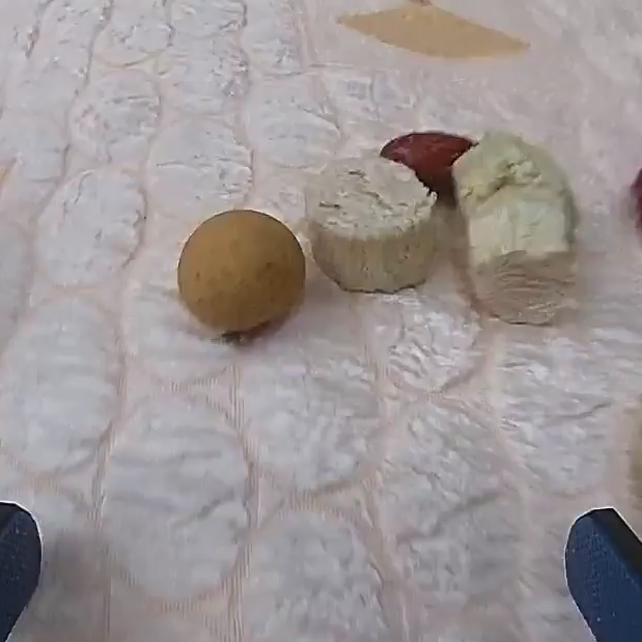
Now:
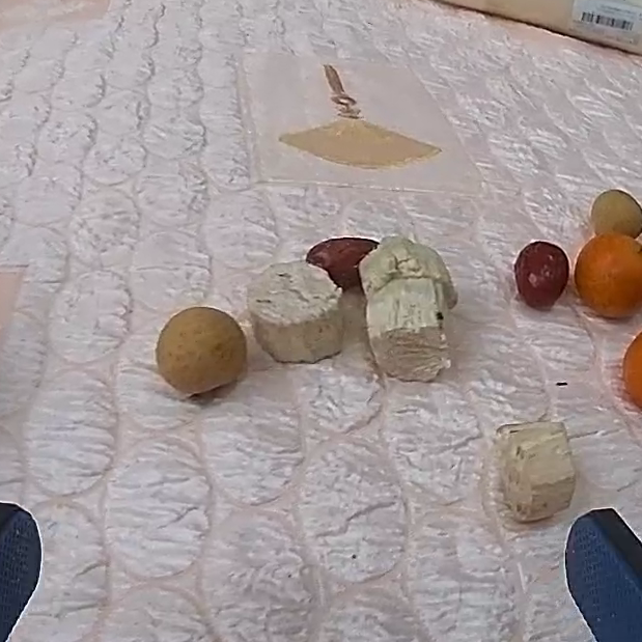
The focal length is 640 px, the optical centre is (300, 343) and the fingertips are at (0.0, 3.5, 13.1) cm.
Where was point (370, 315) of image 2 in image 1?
[474, 233]
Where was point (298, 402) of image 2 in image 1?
[372, 348]
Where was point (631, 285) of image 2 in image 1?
out of view
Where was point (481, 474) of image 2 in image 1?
[613, 456]
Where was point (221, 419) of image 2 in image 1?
[266, 368]
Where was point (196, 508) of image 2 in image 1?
[230, 498]
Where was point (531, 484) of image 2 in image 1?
out of view
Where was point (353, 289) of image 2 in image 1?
[444, 199]
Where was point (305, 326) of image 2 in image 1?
[386, 242]
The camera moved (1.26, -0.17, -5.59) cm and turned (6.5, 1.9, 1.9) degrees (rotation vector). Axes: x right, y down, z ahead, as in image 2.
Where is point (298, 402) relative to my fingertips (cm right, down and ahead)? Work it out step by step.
Same point in image 1: (372, 348)
Lens distortion: small
Corrected for the turn = (372, 348) rotated by (-6.5, -1.9, -1.9) degrees = (352, 419)
Parallax in x = 352 − 298 = 54 px
Pixels from centre = 352 − 300 = 52 px
Depth = (focal length × move right − pixels from centre × move ahead) ÷ parallax = (640 × 1.26 − 52 × (-5.59)) ÷ 54 = (806.4 − (-290.68)) ÷ 54 = 1097.08 ÷ 54 = 20.3 cm
Right of the camera = (x − centre x) × depth ÷ focal length = (298 − 300) × 20.3 ÷ 640 = -0.1 cm
Down from the camera = (y − centre y) × depth ÷ focal length = (402 − 343) × 20.3 ÷ 640 = 1.9 cm
From the fingertips = (right, down, depth) − fingertips = (-0.1, 1.9, 20.3) − (0.0, 3.5, 13.1) = (-0.1, -1.6, 7.2) cm
Would the fingertips close on that exact spot? no
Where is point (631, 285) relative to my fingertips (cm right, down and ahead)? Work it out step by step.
Same point in image 1: out of view, so can't triangulate
Depth ≈ 21.7 cm
Right of the camera ≈ 12.4 cm
Down from the camera ≈ -2.2 cm
From the fingertips = (right, down, depth) − fingertips = (12.4, -2.2, 21.7) − (0.0, 3.5, 13.1) = (12.4, -5.7, 8.6) cm
Would the fingertips close on that exact spot? no
